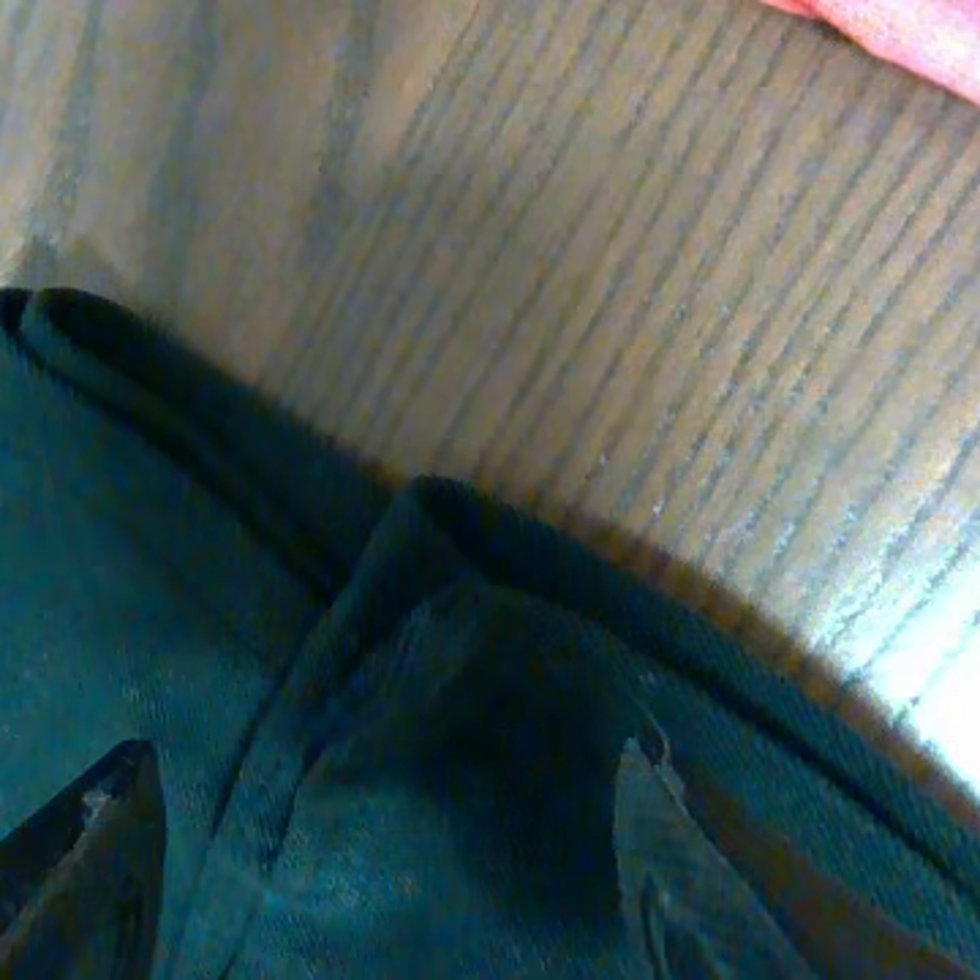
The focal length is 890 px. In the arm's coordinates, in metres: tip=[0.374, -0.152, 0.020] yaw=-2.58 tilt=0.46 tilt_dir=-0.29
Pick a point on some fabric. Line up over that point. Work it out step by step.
Fabric: at (148, 575)
Going straight down, the gripper lands at: (446, 724)
Offset right in the picture: about -0.047 m
Offset up in the picture: about 0.018 m
Picture right, in the arm's axes = (cos(yaw), sin(yaw)) = (cos(-2.58), sin(-2.58)) = (-0.846, -0.533)
Picture up, in the arm's axes = (-sin(yaw), cos(yaw)) = (0.533, -0.846)
Move = offset right * picture right + offset up * picture up = -0.047 * (-0.846, -0.533) + 0.018 * (0.533, -0.846) = (0.049, 0.010) m
Target = tip + move = (0.374, -0.152) + (0.049, 0.010) = (0.423, -0.142) m
Distance to move = sqrt(0.049^2 + 0.010^2) = 0.050 m
Lined up to begin with (within 0.02 m)? 0.050 >= 0.02, so no
